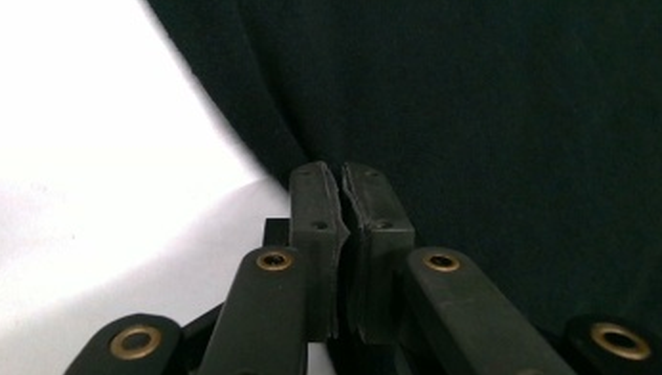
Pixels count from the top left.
How far is the black cloth located at (475, 79) away from the spot at pixel (299, 46)? Answer in a sentence. Answer: distance from the black cloth located at (475, 79) to the spot at pixel (299, 46) is roughly 83 millimeters
depth from camera for the spot at pixel (609, 192)
Answer in a sentence. Answer: The depth at the spot at pixel (609, 192) is 203 millimeters.
Which is at less depth: the spot at pixel (469, 171) or the spot at pixel (299, 46)? Answer in a sentence. Answer: Depth-wise, of the spot at pixel (469, 171) and the spot at pixel (299, 46), the nearer is the spot at pixel (299, 46).
what depth is the black cloth located at (475, 79) at
Answer in a sentence. Answer: From where the picture was taken, the black cloth located at (475, 79) is about 183 millimeters away.
The spot at pixel (465, 178) is less than 360 millimeters from camera, true? Answer yes or no. Answer: yes
Report the depth value at the spot at pixel (507, 81). Answer in a sentence. Answer: The depth at the spot at pixel (507, 81) is 189 millimeters.
Checking: how far is the spot at pixel (444, 144) from my camera right now? Answer in a sentence. Answer: The distance from the camera to the spot at pixel (444, 144) is 179 millimeters.
